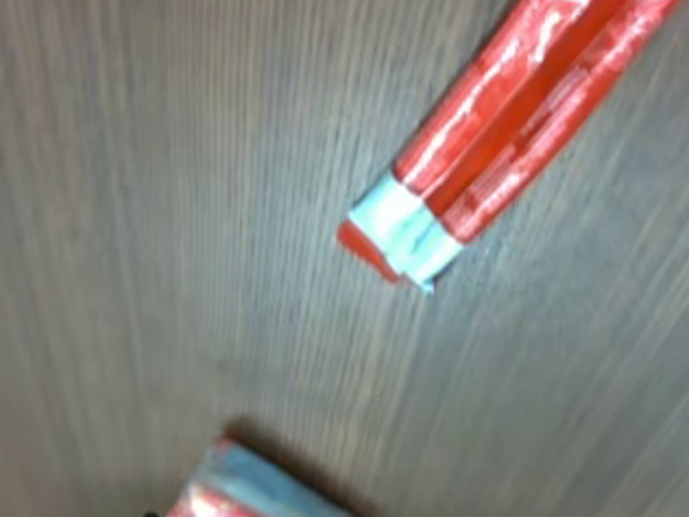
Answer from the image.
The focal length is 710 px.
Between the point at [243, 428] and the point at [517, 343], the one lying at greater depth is the point at [243, 428].
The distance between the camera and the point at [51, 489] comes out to 41.6 cm.
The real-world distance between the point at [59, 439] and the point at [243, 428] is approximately 13.0 cm.
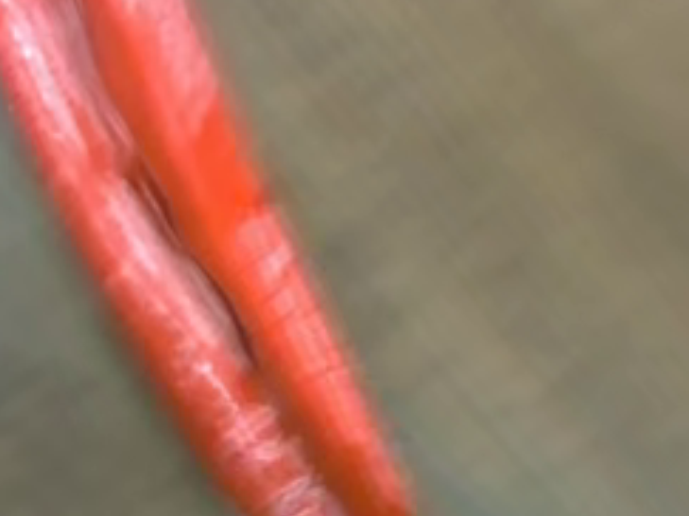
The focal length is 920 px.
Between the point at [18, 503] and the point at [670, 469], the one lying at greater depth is the point at [670, 469].
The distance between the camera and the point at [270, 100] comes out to 12.5 cm.
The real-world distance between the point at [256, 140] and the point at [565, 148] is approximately 4.9 cm.
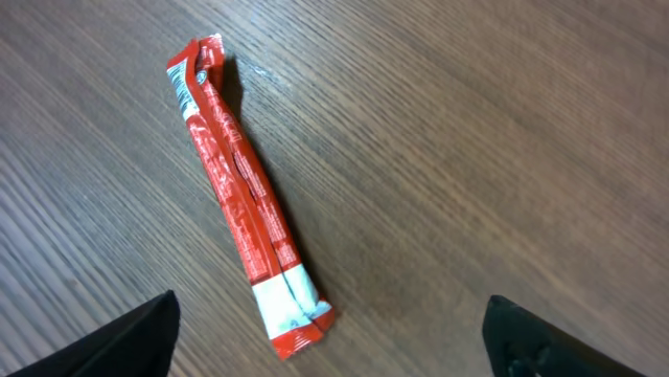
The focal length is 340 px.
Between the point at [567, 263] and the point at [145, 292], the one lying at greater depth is the point at [145, 292].
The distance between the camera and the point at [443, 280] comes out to 14.6 cm.
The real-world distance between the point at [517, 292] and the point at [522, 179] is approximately 4.8 cm.
